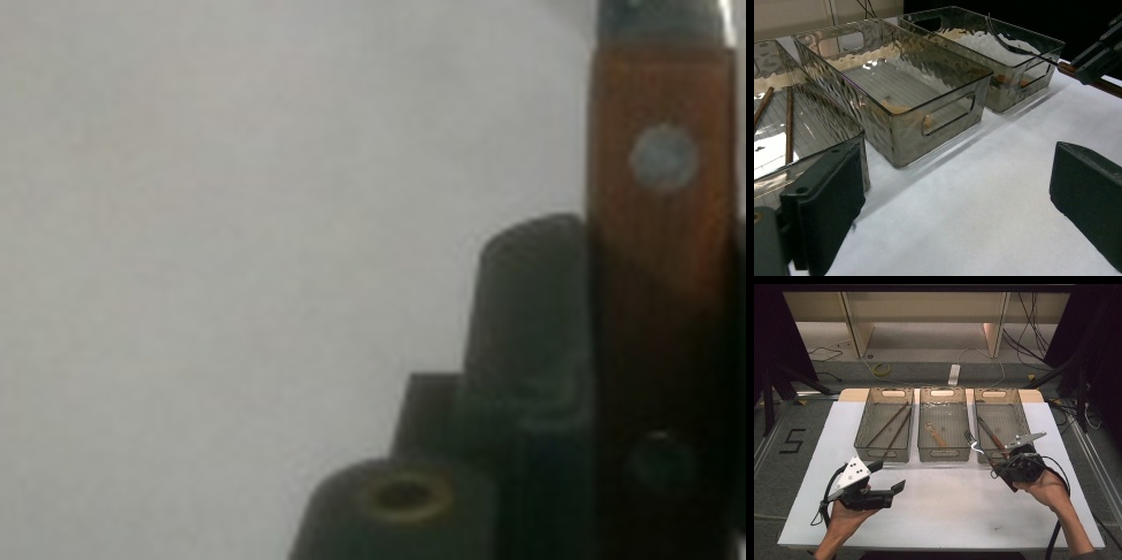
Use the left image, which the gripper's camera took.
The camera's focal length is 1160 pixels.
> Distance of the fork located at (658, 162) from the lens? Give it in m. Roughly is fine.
Approximately 0.08 m.
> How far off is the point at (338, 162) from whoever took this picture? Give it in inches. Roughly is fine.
About 8 in.
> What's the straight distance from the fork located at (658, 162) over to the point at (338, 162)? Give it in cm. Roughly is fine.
roughly 13 cm
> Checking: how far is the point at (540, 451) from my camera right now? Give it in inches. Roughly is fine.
That's 3 in.
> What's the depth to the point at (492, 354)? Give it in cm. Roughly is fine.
Roughly 8 cm from the viewpoint.
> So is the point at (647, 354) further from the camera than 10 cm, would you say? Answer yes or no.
no
